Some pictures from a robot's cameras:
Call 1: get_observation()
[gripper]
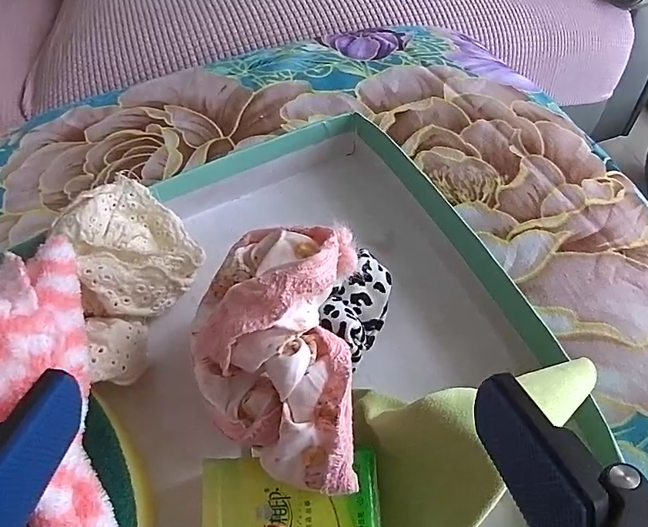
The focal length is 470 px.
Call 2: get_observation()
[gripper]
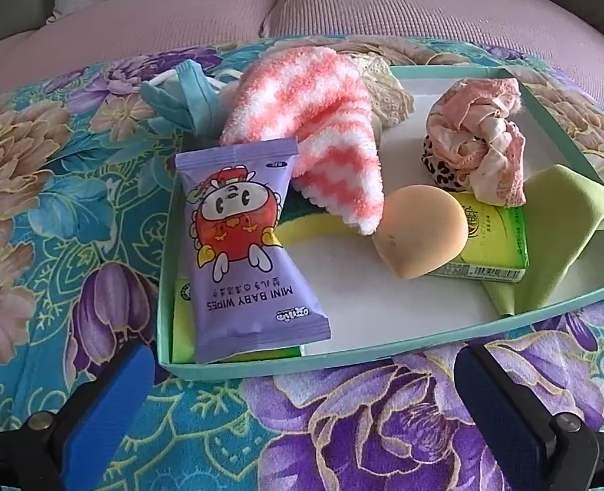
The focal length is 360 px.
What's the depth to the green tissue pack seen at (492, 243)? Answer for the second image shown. The camera's distance to the green tissue pack seen at (492, 243) comes out to 0.174 meters.
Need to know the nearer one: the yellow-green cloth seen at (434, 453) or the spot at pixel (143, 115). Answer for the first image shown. Comparing the yellow-green cloth seen at (434, 453) with the spot at pixel (143, 115), the nearer to the camera is the yellow-green cloth seen at (434, 453).
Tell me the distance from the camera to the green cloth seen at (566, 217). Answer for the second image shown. The green cloth seen at (566, 217) appears at a camera distance of 0.164 meters.
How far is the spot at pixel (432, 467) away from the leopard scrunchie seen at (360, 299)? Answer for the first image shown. In the real scene, the spot at pixel (432, 467) and the leopard scrunchie seen at (360, 299) are separated by 0.081 meters, point to point.
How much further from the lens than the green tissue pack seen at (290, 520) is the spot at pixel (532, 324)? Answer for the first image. Along the depth axis, the spot at pixel (532, 324) lies beyond the green tissue pack seen at (290, 520) by 0.043 meters.
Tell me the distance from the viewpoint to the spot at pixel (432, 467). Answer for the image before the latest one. The camera's distance to the spot at pixel (432, 467) comes out to 0.146 meters.
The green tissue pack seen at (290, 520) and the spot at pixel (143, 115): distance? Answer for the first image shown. Between the green tissue pack seen at (290, 520) and the spot at pixel (143, 115), the distance is 0.289 meters.
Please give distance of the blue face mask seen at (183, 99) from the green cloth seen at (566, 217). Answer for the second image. The distance from the blue face mask seen at (183, 99) to the green cloth seen at (566, 217) is 0.249 meters.
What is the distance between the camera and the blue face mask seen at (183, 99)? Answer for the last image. The blue face mask seen at (183, 99) has a depth from the camera of 0.220 meters.
